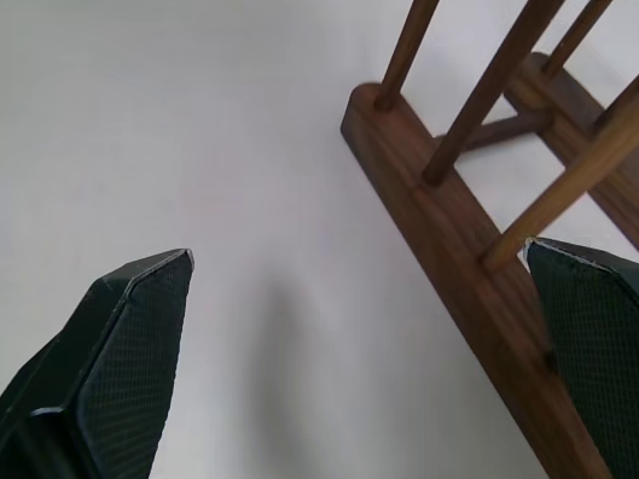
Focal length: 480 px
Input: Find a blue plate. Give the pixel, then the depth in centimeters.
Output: I can't tell, because I don't see any blue plate.
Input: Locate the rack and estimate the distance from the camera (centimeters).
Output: [477, 272], 16.4 centimetres
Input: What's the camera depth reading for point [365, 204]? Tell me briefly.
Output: Estimated at 19.1 centimetres.
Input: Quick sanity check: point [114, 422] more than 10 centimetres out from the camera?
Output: No.
